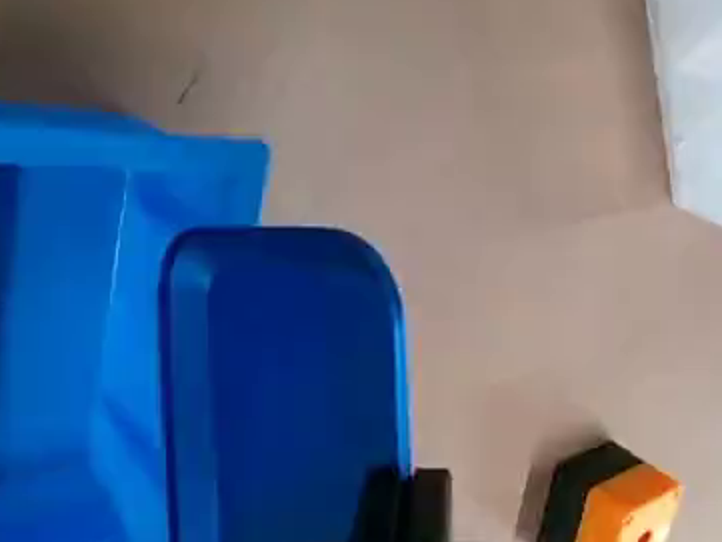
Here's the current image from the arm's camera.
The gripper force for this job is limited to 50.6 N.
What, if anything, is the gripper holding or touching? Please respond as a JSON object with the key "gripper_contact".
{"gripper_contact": "dark blue tray with rounded corners"}

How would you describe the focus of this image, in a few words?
Soft and slightly blurred.

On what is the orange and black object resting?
The orange and black object is resting on a plain, light brown surface.

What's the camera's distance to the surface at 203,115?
11.9 inches

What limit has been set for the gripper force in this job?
The gripper force is limited to 50.6 N.

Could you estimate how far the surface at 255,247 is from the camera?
6.5 inches

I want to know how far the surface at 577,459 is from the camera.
22.2 inches

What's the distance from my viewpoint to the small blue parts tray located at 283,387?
6.5 inches

